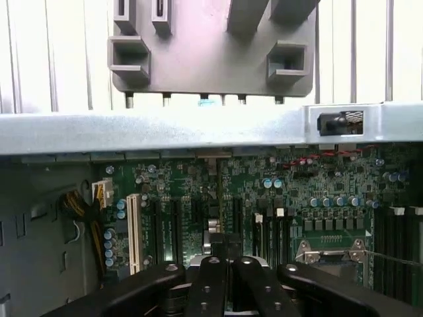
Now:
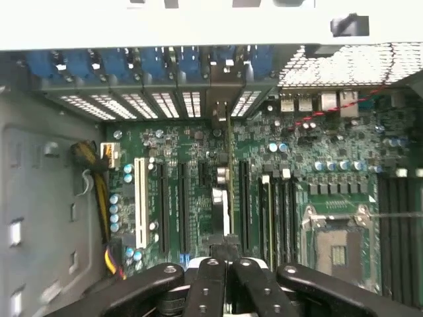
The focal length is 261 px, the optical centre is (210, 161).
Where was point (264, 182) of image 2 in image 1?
[257, 221]
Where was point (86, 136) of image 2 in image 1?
[77, 179]
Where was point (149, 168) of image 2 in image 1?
[142, 205]
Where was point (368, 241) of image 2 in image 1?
[362, 275]
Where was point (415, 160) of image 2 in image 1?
[415, 195]
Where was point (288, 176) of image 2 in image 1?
[282, 214]
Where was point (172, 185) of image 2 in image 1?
[166, 220]
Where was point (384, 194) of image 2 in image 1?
[381, 230]
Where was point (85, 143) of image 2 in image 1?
[73, 195]
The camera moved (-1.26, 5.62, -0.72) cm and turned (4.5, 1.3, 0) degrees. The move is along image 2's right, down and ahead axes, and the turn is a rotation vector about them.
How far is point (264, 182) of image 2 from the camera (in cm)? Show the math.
Match in image 1: (257, 221)
Lens distortion: small
Corrected for the turn = (257, 221) rotated by (-4.5, -1.3, 0) degrees = (252, 243)
Parallax in y = 243 − 182 = 61 px
Pixels from centre = 243 − 161 = 82 px
Depth = (focal length × move down − pixels from centre × move ahead) ÷ parallax = (261 × 5.62 − 82 × (-0.72)) ÷ 61 = (1466.82 − (-59.04)) ÷ 61 = 1525.86 ÷ 61 = 25.0 cm
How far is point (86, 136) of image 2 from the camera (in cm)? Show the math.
Match in image 1: (77, 179)
Lens distortion: small
Corrected for the turn = (77, 179) rotated by (-4.5, -1.3, 0) degrees = (68, 200)
Parallax in y = 200 − 136 = 64 px
Pixels from centre = 200 − 161 = 39 px
Depth = (focal length × move down − pixels from centre × move ahead) ÷ parallax = (261 × 5.62 − 39 × (-0.72)) ÷ 64 = (1466.82 − (-28.08)) ÷ 64 = 1494.9 ÷ 64 = 23.4 cm
